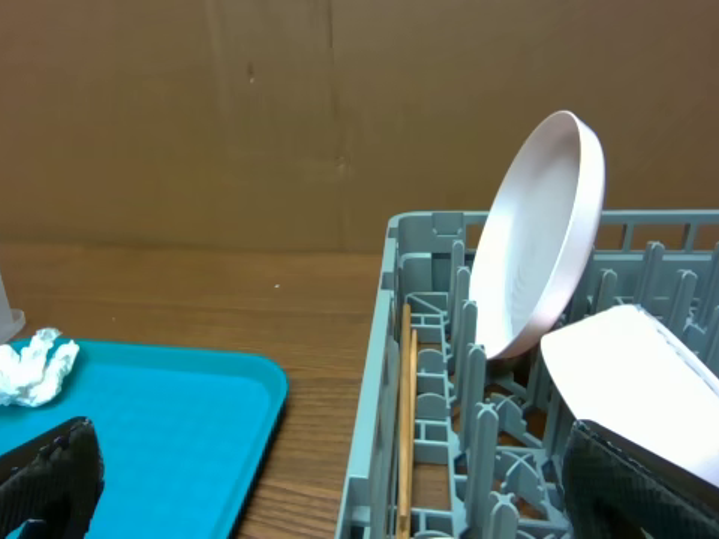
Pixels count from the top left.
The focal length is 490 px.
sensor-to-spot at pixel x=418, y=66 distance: 53 centimetres.
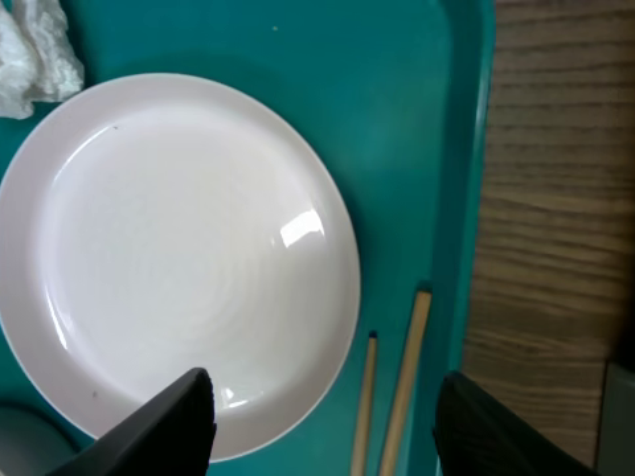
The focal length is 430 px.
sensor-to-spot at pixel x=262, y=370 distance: 21 centimetres.
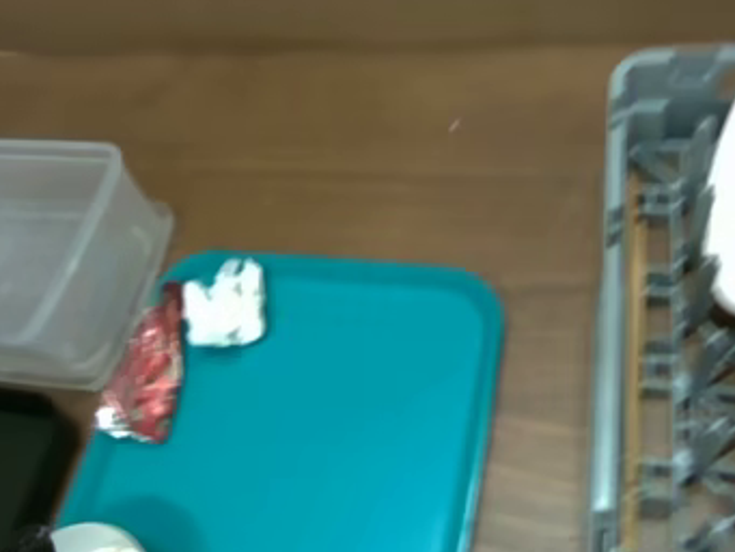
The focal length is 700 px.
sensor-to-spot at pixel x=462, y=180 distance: 61 centimetres.
